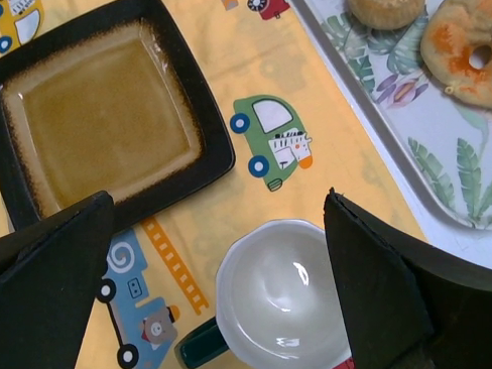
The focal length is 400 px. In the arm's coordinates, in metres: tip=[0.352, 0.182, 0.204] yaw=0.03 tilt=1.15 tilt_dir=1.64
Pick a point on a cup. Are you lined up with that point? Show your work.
Cup: at (278, 319)
Going straight down, the gripper lands at: (245, 235)
Error right in the image ≈ 0.026 m
Error up in the image ≈ -0.063 m
Image right, in the arm's axes = (cos(yaw), sin(yaw)) = (cos(0.03), sin(0.03)) = (1.000, 0.030)
Image up, in the arm's axes = (-sin(yaw), cos(yaw)) = (-0.030, 1.000)
Move = error right × image right + error up × image up = 0.026 × (1.000, 0.030) + (-0.063) × (-0.030, 1.000) = (0.028, -0.062) m
Target = tip + move = (0.352, 0.182) + (0.028, -0.062) = (0.380, 0.120) m
Length of the move = √(0.028² + (-0.062)²) = 0.068 m
Lined up (within 0.02 m)? 0.068 ≥ 0.02, so no
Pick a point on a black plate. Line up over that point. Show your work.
Black plate: at (141, 6)
Going straight down, the gripper lands at: (245, 235)
Error right in the image ≈ -0.095 m
Error up in the image ≈ 0.205 m
Image right, in the arm's axes = (cos(yaw), sin(yaw)) = (cos(0.03), sin(0.03)) = (1.000, 0.030)
Image up, in the arm's axes = (-sin(yaw), cos(yaw)) = (-0.030, 1.000)
Move = error right × image right + error up × image up = -0.095 × (1.000, 0.030) + 0.205 × (-0.030, 1.000) = (-0.101, 0.202) m
Target = tip + move = (0.352, 0.182) + (-0.101, 0.202) = (0.251, 0.384) m
Length of the move = √((-0.101)² + 0.202²) = 0.226 m
Lined up before moving (within 0.02 m)? 0.226 ≥ 0.02, so no
